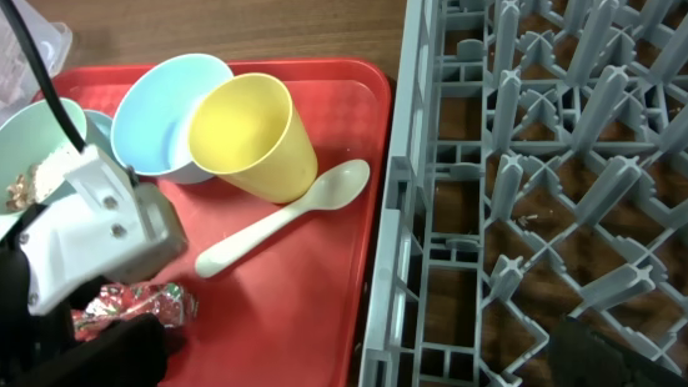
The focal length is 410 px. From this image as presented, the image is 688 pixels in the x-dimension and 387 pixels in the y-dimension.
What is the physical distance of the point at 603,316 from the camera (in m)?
0.237

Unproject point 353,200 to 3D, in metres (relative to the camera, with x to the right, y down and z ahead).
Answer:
(0.008, 0.005, 0.317)

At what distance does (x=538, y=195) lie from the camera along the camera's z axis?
28.0cm

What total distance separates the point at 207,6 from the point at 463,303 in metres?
0.418

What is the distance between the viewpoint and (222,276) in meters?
0.323

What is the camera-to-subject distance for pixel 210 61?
356mm

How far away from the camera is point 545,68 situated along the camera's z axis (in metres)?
0.304

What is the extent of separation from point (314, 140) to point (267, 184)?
0.080 metres

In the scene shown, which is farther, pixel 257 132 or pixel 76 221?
pixel 257 132

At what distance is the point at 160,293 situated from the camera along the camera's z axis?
1.021 ft

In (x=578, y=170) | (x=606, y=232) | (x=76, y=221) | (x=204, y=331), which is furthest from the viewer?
(x=204, y=331)

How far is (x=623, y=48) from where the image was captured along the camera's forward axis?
0.922 ft

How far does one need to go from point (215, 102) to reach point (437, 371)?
0.762ft

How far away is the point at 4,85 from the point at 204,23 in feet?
0.724

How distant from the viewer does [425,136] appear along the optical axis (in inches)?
10.24

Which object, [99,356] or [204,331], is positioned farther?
[204,331]

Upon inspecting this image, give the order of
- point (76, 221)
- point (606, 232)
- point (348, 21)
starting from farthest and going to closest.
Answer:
point (348, 21) > point (606, 232) > point (76, 221)

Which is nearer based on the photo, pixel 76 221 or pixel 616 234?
pixel 76 221

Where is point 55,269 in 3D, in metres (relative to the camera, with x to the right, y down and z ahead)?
(-0.142, 0.037, 0.202)

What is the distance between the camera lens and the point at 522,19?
12.88 inches

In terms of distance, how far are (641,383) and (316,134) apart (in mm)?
305

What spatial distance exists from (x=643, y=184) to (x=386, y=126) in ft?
0.577

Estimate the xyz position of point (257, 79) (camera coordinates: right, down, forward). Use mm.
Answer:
(-59, -78, 278)
